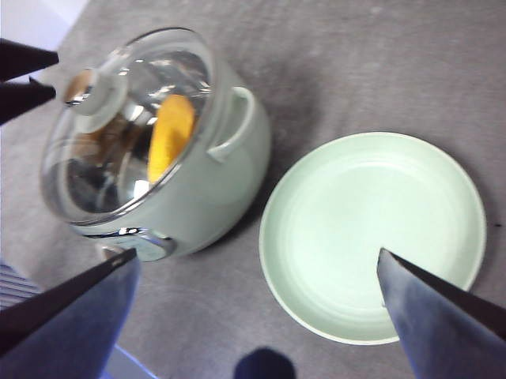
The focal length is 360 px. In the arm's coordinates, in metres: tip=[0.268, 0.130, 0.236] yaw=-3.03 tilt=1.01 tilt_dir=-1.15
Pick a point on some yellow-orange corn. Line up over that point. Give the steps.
Yellow-orange corn: pixel (173, 136)
Going straight down, the gripper lands at: (364, 342)
Offset right in the picture ≈ -0.176 m
Offset up in the picture ≈ 0.229 m
Picture right, in the arm's axes = (cos(yaw), sin(yaw)) = (cos(-3.03), sin(-3.03)) = (-0.994, -0.111)
Picture up, in the arm's axes = (-sin(yaw), cos(yaw)) = (0.111, -0.994)
Move = offset right × picture right + offset up × picture up = -0.176 × (-0.994, -0.111) + 0.229 × (0.111, -0.994) = (0.200, -0.208) m
New position = tip + move = (0.268, 0.130) + (0.200, -0.208) = (0.468, -0.078) m
Distance to move = √(0.200² + (-0.208)²) = 0.289 m
Already lined up (within 0.02 m)? 0.289 ≥ 0.02, so no
